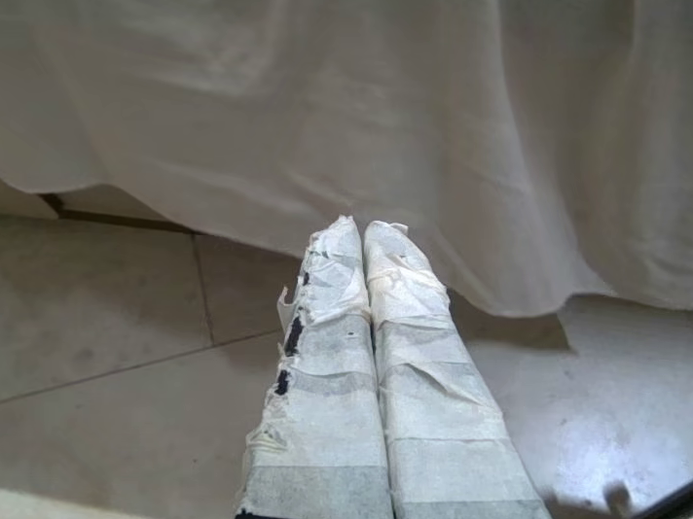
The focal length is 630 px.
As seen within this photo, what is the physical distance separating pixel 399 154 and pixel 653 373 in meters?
0.463

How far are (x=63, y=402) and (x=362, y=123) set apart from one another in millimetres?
544

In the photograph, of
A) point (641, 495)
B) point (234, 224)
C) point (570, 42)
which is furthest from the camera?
point (641, 495)

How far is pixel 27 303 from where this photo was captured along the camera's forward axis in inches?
30.68

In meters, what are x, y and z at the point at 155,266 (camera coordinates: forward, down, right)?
(0.797, 0.010, -0.246)

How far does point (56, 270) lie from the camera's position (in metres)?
0.797

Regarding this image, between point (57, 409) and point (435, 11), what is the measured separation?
0.632 metres

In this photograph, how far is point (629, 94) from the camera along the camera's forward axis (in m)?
0.402

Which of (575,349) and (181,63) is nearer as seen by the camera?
(181,63)

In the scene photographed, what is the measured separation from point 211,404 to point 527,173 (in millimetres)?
462

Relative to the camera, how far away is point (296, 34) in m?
0.384

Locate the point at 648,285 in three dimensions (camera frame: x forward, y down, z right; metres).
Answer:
(0.561, 0.023, 0.261)

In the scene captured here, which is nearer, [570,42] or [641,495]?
[570,42]

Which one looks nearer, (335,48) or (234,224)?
(335,48)

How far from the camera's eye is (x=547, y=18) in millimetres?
376

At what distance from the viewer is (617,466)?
2.280ft

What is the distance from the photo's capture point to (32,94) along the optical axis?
432mm

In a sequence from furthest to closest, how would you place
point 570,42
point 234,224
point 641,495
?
point 641,495 > point 234,224 > point 570,42

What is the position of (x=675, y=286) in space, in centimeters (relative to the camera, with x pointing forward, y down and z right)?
(55.7, 2.4, 28.2)

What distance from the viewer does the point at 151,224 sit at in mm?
799

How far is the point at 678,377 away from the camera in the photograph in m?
0.716

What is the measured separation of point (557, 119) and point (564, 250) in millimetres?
148

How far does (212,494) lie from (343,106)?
49.7 cm
